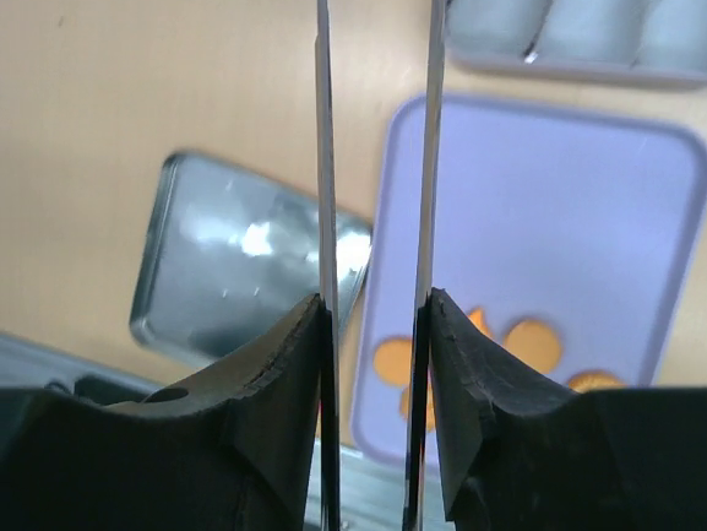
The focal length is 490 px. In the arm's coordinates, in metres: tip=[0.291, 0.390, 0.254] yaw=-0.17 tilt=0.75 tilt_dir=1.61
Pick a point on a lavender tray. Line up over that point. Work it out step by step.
Lavender tray: at (570, 211)
Where the gripper would land: (443, 224)
Gap right in the picture ~ 0.091 m
Gap up in the picture ~ 0.010 m
Picture right, in the arm's axes = (cos(yaw), sin(yaw)) = (cos(-0.17), sin(-0.17)) = (0.986, -0.169)
Picture up, in the arm's axes = (-sin(yaw), cos(yaw)) = (0.169, 0.986)
Move = gap right * picture right + gap up * picture up = 0.091 * (0.986, -0.169) + 0.010 * (0.169, 0.986) = (0.091, -0.006) m
Goal = tip + move = (0.291, 0.390) + (0.091, -0.006) = (0.382, 0.384) m
Distance to move = sqrt(0.091**2 + (-0.006)**2) = 0.091 m
Already lined up (within 0.02 m)? 0.091 >= 0.02, so no
